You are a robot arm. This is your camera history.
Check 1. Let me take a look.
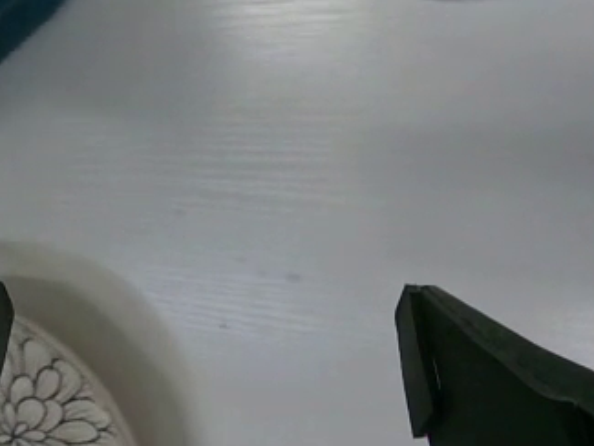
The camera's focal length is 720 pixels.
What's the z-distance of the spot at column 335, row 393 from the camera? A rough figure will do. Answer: 0.36 meters.
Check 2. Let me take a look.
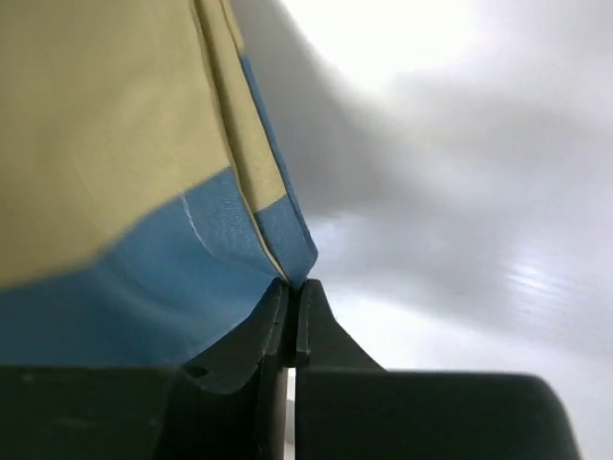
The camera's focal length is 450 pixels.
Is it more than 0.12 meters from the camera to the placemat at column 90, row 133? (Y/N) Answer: Y.
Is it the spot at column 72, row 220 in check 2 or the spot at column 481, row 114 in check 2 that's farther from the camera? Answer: The spot at column 72, row 220 in check 2.
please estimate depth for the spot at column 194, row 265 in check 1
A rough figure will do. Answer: 0.36 meters.
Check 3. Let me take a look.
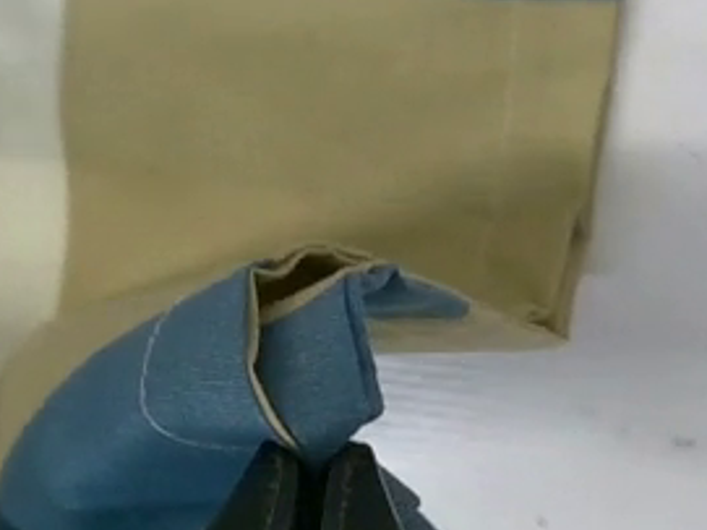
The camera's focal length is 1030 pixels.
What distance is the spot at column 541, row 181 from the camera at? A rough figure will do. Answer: 0.26 meters.
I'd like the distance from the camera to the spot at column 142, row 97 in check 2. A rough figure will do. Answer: 0.19 meters.
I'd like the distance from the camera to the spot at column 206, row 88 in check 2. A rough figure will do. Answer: 0.17 meters.
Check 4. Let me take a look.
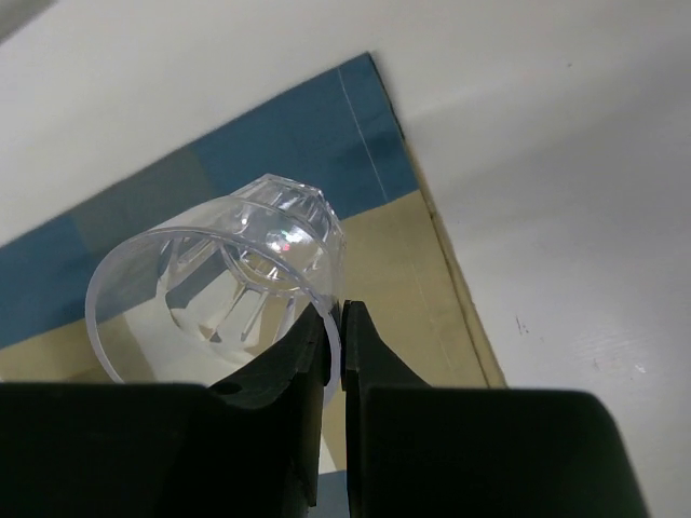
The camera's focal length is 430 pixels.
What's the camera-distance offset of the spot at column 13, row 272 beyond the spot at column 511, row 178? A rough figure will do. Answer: 0.12 meters.
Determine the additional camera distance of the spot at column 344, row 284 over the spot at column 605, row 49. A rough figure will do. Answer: 0.07 meters.
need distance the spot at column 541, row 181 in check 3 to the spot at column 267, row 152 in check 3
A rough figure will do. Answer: 0.07 meters.
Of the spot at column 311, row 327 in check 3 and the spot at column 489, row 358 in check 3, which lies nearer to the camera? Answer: The spot at column 311, row 327 in check 3.
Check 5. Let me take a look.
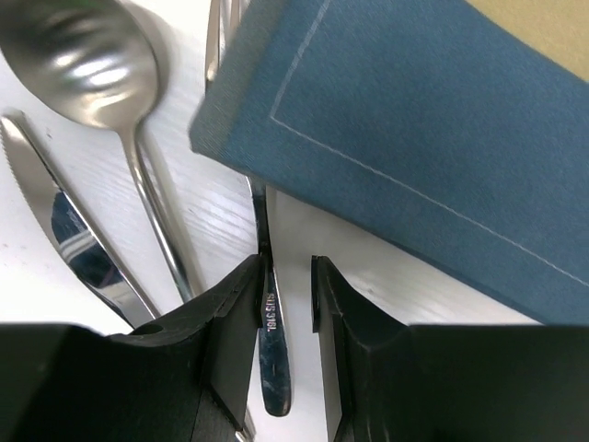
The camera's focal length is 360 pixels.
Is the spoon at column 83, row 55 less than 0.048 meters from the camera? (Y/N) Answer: N.
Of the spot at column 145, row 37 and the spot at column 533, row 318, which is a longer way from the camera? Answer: The spot at column 533, row 318.
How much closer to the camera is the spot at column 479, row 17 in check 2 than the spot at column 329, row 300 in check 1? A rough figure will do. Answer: 0.19 meters.
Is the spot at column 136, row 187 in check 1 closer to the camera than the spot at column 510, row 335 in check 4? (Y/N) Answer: N.
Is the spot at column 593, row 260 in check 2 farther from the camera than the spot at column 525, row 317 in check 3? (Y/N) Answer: N.
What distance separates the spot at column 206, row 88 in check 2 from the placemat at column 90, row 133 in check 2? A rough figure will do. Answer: 0.07 meters.
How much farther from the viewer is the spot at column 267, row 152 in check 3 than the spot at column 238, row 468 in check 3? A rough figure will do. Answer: 0.13 meters.
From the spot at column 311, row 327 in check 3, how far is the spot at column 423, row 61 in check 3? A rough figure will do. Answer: 0.13 meters.
